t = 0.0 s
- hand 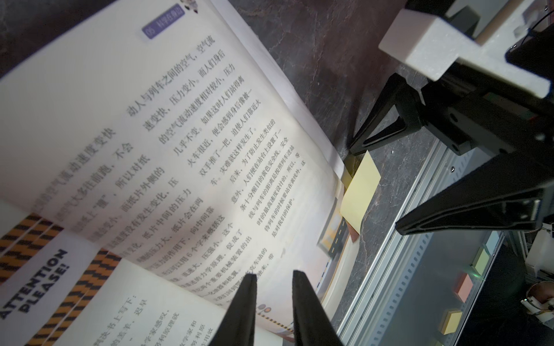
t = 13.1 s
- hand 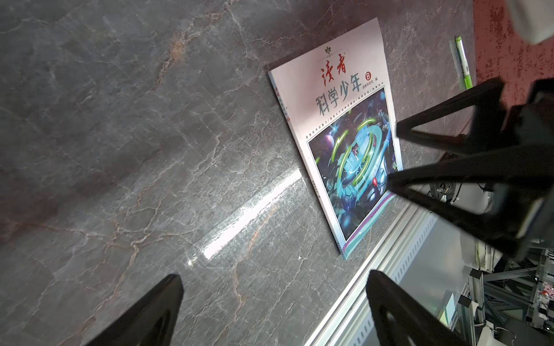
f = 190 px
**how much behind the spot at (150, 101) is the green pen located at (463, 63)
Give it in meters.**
0.314

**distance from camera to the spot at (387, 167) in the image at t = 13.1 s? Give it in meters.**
0.341

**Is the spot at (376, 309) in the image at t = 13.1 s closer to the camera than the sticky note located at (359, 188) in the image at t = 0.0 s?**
yes

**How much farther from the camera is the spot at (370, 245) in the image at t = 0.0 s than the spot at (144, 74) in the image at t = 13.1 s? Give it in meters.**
0.126

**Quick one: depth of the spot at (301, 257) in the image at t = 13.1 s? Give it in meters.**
0.253

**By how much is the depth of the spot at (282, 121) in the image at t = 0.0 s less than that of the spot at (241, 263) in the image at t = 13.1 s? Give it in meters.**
0.060

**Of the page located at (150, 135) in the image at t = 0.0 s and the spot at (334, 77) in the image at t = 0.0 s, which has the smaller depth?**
page located at (150, 135) in the image at t = 0.0 s

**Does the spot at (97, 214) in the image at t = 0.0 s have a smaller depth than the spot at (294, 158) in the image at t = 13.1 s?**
yes

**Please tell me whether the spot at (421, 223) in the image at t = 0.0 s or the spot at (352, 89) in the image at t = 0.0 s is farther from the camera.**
spot at (352, 89) in the image at t = 0.0 s

